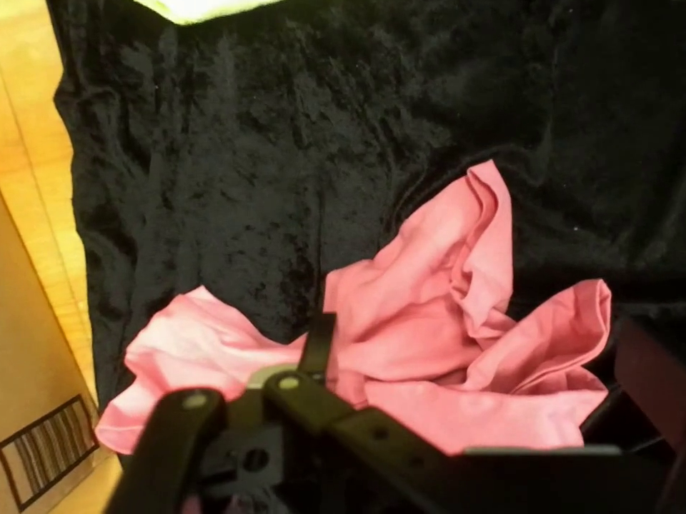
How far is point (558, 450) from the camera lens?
9.5 cm

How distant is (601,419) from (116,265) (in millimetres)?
328

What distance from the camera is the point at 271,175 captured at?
0.34 meters

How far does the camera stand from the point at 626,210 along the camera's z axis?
1.044ft

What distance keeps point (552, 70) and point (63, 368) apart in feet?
1.18

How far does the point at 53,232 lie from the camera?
35.9cm

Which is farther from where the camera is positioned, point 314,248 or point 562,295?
point 314,248

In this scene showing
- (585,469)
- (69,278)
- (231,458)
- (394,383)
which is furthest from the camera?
(69,278)

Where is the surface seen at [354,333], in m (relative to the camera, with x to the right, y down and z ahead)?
(0.007, 0.047, 0.318)

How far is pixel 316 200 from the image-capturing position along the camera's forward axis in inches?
13.24

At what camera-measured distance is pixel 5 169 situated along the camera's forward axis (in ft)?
1.17

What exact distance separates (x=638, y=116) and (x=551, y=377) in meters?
0.17

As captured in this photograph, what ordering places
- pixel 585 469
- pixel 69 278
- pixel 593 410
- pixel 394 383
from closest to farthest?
pixel 585 469 → pixel 394 383 → pixel 593 410 → pixel 69 278

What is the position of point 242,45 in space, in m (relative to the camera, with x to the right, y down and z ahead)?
(-0.062, -0.132, 0.333)

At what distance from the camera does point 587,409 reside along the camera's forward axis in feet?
0.98

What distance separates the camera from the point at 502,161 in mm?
323

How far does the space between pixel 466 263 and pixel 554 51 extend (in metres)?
0.14

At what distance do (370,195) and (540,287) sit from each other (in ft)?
0.41

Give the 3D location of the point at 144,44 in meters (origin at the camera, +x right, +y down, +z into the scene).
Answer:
(-0.123, -0.133, 0.338)

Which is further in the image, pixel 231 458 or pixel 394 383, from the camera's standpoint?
pixel 394 383

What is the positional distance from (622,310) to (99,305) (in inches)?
13.20

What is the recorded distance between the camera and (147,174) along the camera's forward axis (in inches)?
13.55
